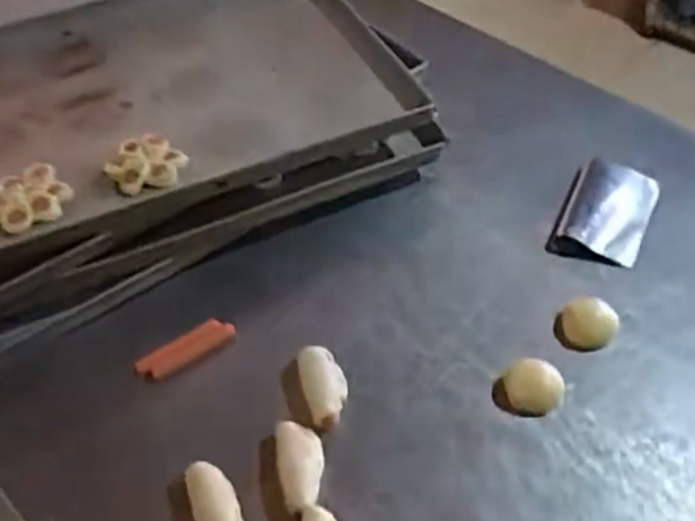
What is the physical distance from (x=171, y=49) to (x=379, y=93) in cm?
34.9

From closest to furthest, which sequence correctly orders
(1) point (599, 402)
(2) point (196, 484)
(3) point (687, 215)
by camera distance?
1. (2) point (196, 484)
2. (1) point (599, 402)
3. (3) point (687, 215)

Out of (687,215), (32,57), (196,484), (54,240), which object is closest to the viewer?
(196,484)

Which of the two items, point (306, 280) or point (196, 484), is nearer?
point (196, 484)

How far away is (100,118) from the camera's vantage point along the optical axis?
0.956 meters

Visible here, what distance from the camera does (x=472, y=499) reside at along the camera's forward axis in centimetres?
69.3

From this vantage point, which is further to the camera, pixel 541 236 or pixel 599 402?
pixel 541 236

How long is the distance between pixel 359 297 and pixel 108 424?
30.3 cm

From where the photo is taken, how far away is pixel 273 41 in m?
1.100

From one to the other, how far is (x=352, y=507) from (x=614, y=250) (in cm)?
42.6

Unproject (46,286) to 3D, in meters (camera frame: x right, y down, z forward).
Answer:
(-0.322, 0.029, 0.852)

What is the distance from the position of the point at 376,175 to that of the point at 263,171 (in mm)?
151

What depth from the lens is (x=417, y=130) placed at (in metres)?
0.934

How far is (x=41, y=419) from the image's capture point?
0.829 metres

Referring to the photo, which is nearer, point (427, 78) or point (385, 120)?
point (385, 120)

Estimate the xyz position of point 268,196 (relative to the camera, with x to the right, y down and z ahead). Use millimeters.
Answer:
(-90, -73, 901)

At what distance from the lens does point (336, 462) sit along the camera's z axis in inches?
28.93

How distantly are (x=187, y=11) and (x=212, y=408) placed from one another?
626 mm

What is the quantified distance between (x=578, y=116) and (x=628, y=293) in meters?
0.292

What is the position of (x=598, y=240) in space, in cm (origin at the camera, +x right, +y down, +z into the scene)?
(29.4, -2.3, 88.0)

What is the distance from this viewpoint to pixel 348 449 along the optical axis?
74.2cm

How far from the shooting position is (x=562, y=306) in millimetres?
836

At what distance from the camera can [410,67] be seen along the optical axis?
102.0cm
